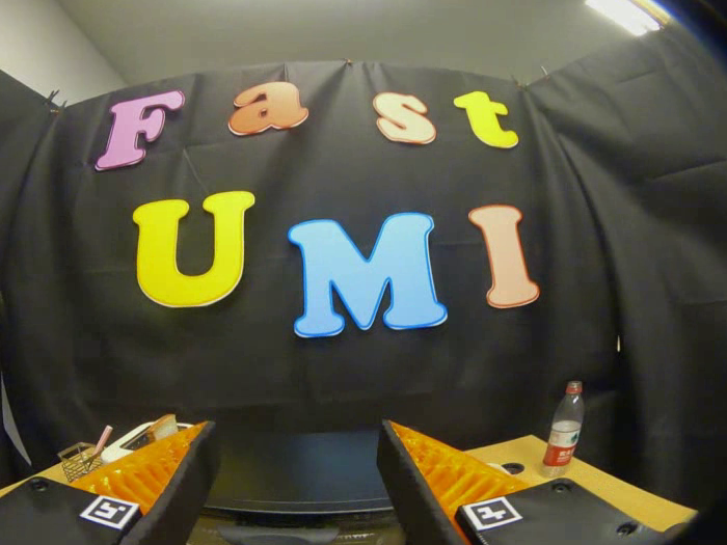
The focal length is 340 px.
Operator: i need the depth for the black toaster oven located at (295,511)
(in cm) A rough figure will do.
Robot: 24 centimeters
Operator: What's the distance to the red cap located at (575,388) from the camera position in cm? A rough figure will do.
Robot: 52 centimeters
Operator: How far is the spot at pixel (316,307) from me, looking through this camera in cm? A rough figure will do.
Robot: 78 centimeters
Operator: Estimate how far from the lens the spot at pixel (358,75) is. (in cm) A rough figure will do.
Robot: 108 centimeters
Operator: Distance of the red cap located at (575,388) relative to the spot at pixel (358,75) in cm? A rough figure will do.
Robot: 129 centimeters
